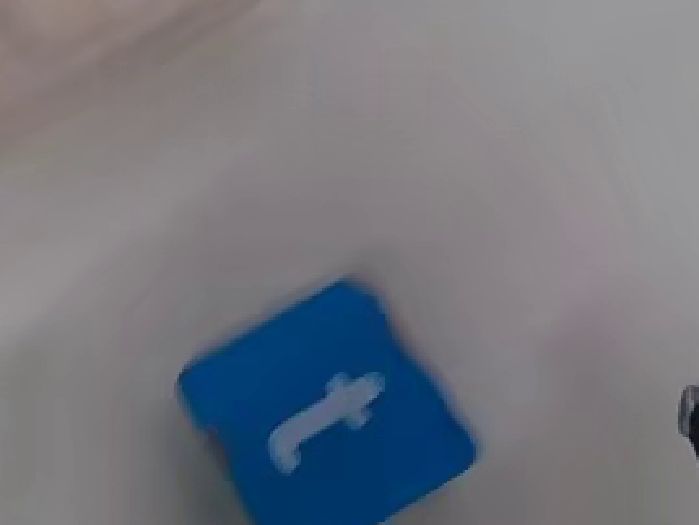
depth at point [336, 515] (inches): 5
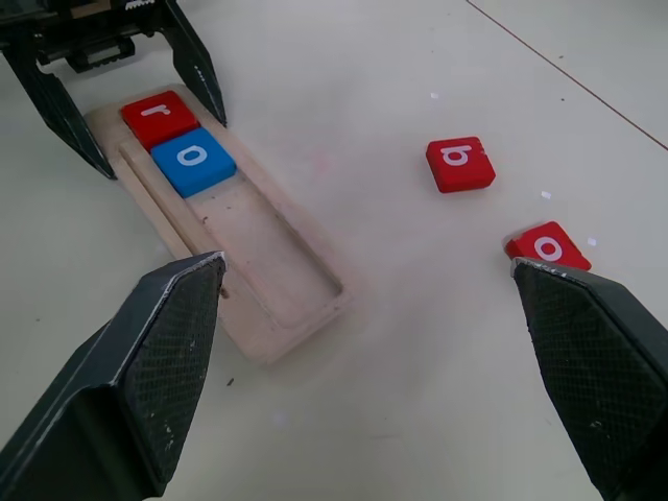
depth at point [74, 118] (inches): 8
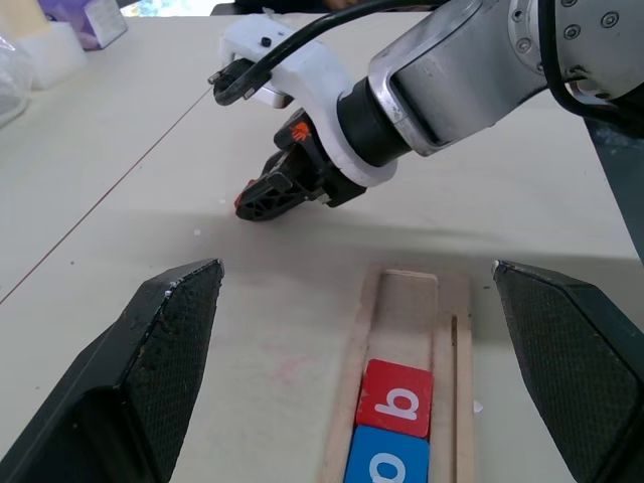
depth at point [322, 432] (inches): 7
